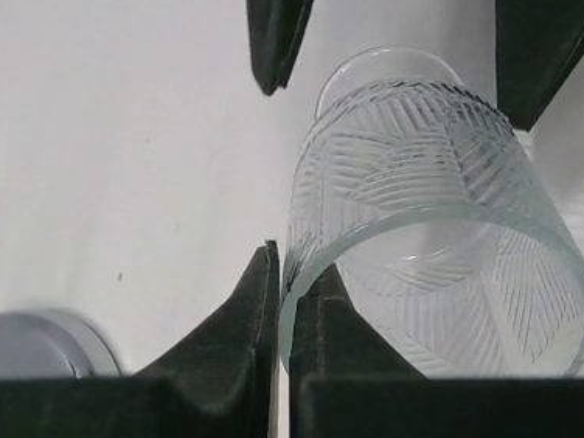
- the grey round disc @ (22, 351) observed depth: 32.6 cm
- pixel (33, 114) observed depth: 39.0 cm
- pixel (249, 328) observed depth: 10.0 cm
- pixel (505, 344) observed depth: 15.5 cm
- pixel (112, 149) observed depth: 35.2 cm
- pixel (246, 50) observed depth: 32.3 cm
